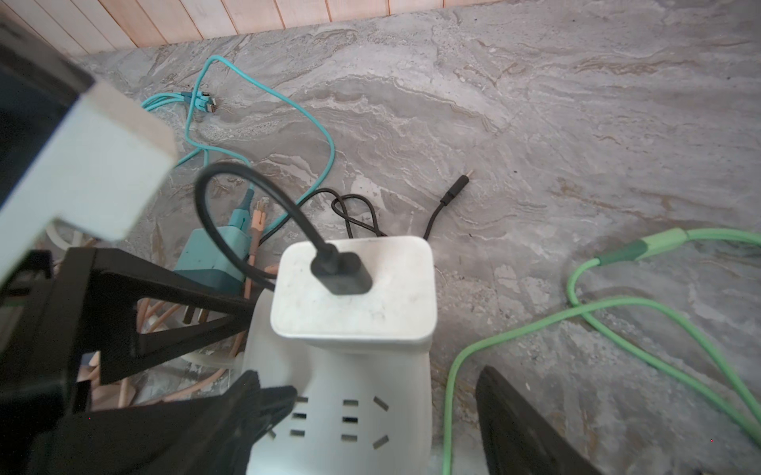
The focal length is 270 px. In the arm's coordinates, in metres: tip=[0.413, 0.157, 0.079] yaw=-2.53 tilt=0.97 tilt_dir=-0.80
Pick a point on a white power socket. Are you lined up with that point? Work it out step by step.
White power socket: at (403, 395)
Going straight down, the gripper lands at: (376, 382)
Error right in the picture: about 0.012 m
Error up in the picture: about -0.005 m
Picture right, in the arm's axes = (cos(yaw), sin(yaw)) = (cos(-2.53), sin(-2.53)) = (-0.819, -0.574)
Picture up, in the arm's axes = (-sin(yaw), cos(yaw)) = (0.574, -0.819)
Move = error right * picture right + error up * picture up = 0.012 * (-0.819, -0.574) + (-0.005) * (0.574, -0.819) = (-0.013, -0.003) m
Target = tip + move = (0.413, 0.157) + (-0.013, -0.003) = (0.400, 0.154) m
Length of the move = sqrt((-0.013)^2 + (-0.003)^2) = 0.013 m
Lined up (within 0.02 m)? 0.013 < 0.02, so yes
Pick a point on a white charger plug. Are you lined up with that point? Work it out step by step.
White charger plug: at (391, 313)
Going straight down, the gripper lands at: (376, 382)
Error right in the picture: about 0.015 m
Error up in the picture: about 0.018 m
Picture right, in the arm's axes = (cos(yaw), sin(yaw)) = (cos(-2.53), sin(-2.53)) = (-0.819, -0.574)
Picture up, in the arm's axes = (-sin(yaw), cos(yaw)) = (0.574, -0.819)
Move = error right * picture right + error up * picture up = 0.015 * (-0.819, -0.574) + 0.018 * (0.574, -0.819) = (-0.002, -0.023) m
Target = tip + move = (0.413, 0.157) + (-0.002, -0.023) = (0.411, 0.134) m
Length of the move = sqrt((-0.002)^2 + (-0.023)^2) = 0.023 m
Lined up (within 0.02 m)? 0.023 >= 0.02, so no
